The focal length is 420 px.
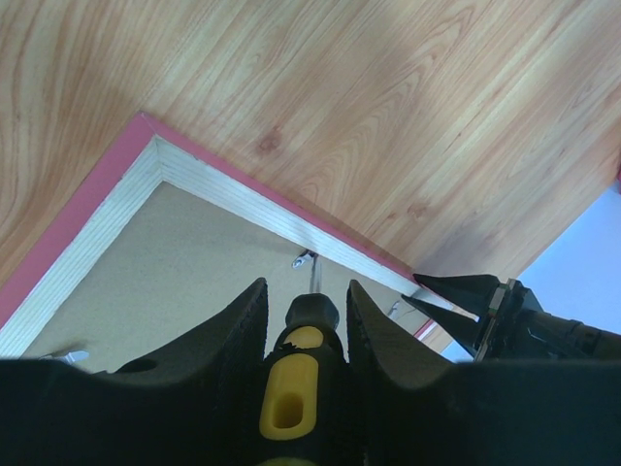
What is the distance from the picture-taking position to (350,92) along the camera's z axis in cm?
21.4

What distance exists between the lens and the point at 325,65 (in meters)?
0.20

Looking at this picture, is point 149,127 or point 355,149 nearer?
point 149,127

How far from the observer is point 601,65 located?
1.150 ft

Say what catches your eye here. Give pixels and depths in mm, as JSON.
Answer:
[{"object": "yellow-and-black tool handle", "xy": [291, 403], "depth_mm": 88}]

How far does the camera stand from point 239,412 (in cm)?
8.9

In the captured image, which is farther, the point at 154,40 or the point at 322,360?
the point at 154,40

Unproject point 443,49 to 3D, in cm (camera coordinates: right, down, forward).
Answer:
(7.5, -10.3, 23.1)

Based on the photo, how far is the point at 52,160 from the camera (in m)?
0.15

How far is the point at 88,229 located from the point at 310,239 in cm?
13.0

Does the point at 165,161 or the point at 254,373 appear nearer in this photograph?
the point at 254,373

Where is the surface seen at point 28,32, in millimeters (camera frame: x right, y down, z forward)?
(-85, -61, 127)

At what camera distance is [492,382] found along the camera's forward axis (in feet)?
0.11

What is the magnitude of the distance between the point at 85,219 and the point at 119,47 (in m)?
0.07

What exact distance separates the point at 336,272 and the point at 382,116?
0.12 metres

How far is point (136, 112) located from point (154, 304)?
112 mm

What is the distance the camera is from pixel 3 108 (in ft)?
0.45

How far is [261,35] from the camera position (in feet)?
0.55
